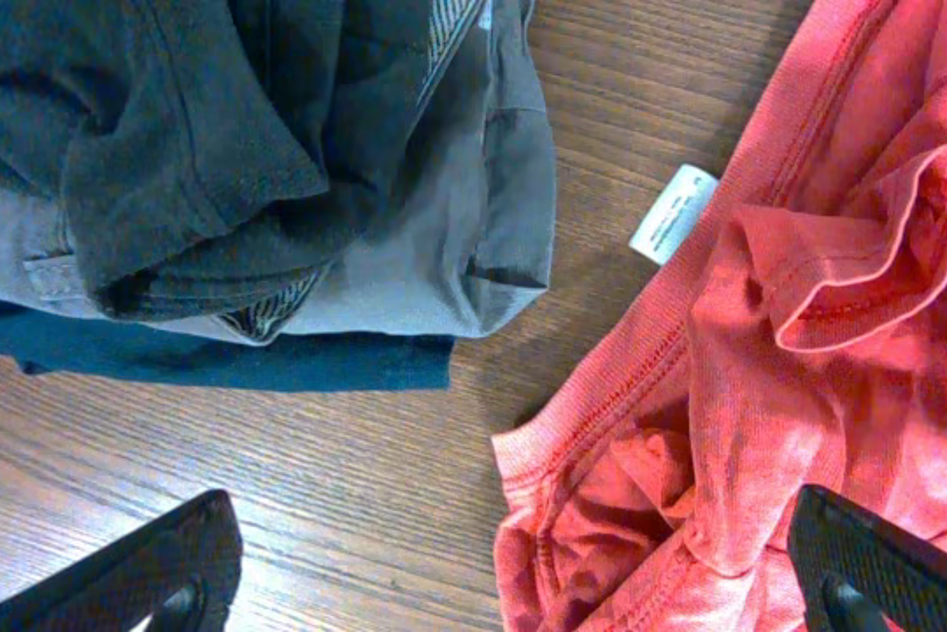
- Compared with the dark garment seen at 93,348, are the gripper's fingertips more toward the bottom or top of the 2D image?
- The gripper's fingertips are nearer the bottom of the 2D image than the dark garment seen at 93,348.
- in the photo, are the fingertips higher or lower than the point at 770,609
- In the photo, the fingertips appear higher than the point at 770,609.
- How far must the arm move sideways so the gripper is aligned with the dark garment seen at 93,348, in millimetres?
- For the dark garment seen at 93,348: 140 mm to the left.
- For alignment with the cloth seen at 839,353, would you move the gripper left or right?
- I'm going with right.
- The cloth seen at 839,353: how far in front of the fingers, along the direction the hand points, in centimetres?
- Around 6.1 cm forward.
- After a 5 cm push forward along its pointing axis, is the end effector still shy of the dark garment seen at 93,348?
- Yes.
